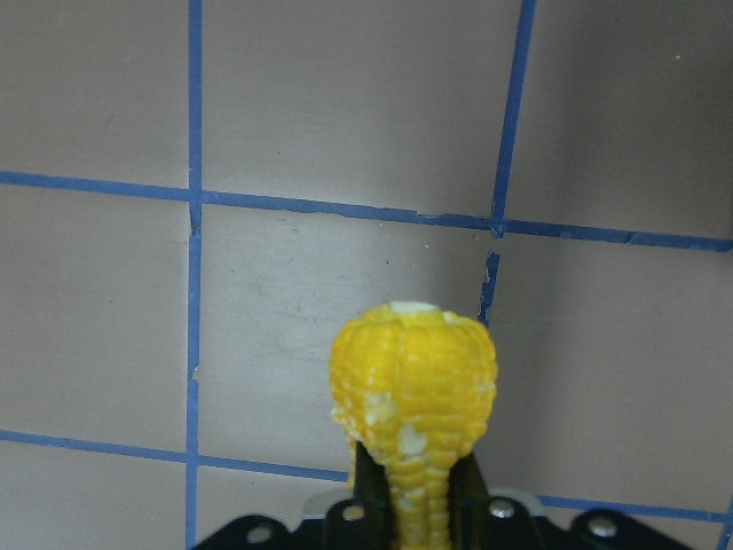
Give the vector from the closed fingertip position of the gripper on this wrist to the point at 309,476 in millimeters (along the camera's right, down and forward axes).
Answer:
(-68, 124, 319)

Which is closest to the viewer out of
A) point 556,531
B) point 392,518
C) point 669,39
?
point 556,531

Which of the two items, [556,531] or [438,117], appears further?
[438,117]

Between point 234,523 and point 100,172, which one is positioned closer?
point 234,523

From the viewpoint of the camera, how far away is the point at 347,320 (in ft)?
1.45

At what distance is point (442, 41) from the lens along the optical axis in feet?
1.27

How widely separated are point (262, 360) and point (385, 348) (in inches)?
13.14

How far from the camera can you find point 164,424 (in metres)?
0.48

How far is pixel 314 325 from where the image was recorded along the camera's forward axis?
0.45 metres

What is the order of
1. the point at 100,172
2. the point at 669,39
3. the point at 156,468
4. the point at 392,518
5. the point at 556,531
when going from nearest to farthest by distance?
the point at 556,531 < the point at 392,518 < the point at 669,39 < the point at 100,172 < the point at 156,468

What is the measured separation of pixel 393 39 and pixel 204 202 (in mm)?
193

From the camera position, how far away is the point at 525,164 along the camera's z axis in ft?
1.33

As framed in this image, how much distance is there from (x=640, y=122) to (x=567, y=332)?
0.17 m

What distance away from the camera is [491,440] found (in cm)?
46.1

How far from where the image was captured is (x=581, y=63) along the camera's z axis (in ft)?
1.26

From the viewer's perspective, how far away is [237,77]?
15.82 inches

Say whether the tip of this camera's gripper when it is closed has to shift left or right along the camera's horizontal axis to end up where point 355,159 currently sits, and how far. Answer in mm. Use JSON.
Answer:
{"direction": "left", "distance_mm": 24}

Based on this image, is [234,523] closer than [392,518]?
Yes

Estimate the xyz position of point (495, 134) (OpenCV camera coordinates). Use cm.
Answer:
(9.4, -10.6, 40.1)

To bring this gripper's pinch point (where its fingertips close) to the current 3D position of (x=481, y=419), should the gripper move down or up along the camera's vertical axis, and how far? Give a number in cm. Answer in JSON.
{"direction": "up", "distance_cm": 1.9}

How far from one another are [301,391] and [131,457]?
0.18m

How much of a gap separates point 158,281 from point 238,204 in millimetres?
97

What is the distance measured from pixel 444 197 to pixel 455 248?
4.1 centimetres

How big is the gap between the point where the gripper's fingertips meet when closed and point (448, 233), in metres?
0.28

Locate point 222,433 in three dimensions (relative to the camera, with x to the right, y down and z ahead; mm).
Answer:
(-133, 143, 475)

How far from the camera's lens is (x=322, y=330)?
0.45m

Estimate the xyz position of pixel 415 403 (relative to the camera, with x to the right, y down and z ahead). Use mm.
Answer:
(11, 33, 135)
